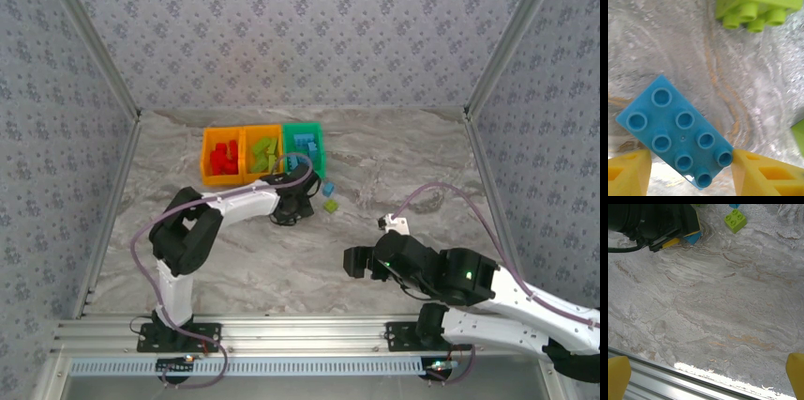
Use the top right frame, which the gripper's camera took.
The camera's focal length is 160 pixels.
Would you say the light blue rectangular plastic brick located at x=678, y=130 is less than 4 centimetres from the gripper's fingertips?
yes
